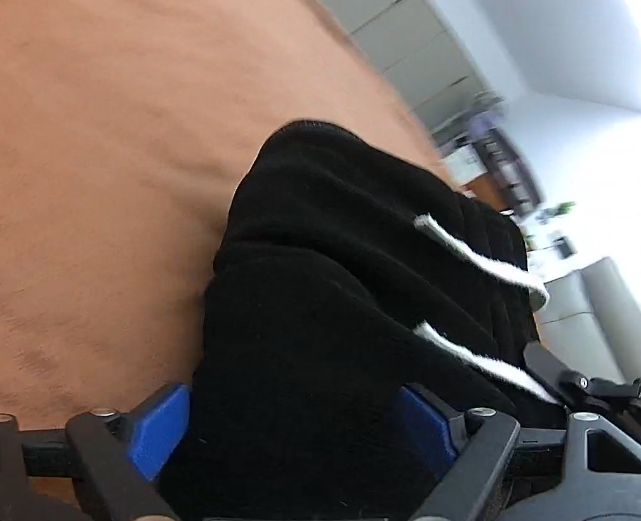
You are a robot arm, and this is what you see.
For this image, determine the depth of the spot at (112,57). Answer in meters. Digits only. 0.25
Is the spot at (559,222) nearer than 1 m to the camera or not? no
Need to know the nearer one: the spot at (372,94) or the spot at (515,18). spot at (372,94)
Checking: how far is the spot at (555,117) from my camera right now (meters)? Digits only. 3.13
Which has the larger depth value, the spot at (565,28) or the spot at (473,15)? spot at (473,15)
Please give distance of the spot at (112,57) from the spot at (559,222). Answer in meters. Digits only. 2.69
